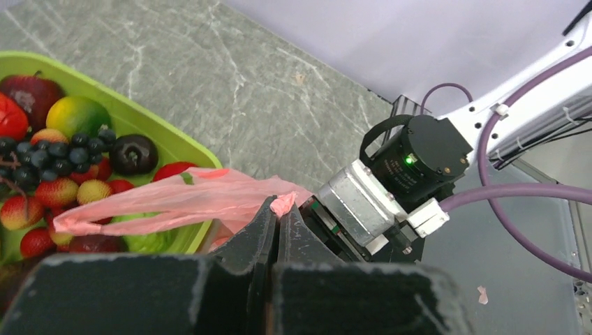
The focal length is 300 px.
From the viewpoint of this photo, pixel [54, 27] is 519 mm away.
Looking at pixel [440, 244] and pixel [402, 155], the camera sits closer to pixel [402, 155].
Along the camera's viewing axis, pixel [179, 257] is 34 mm out.
Seen from the camera, pixel [23, 35] lies at a depth of 491 mm.
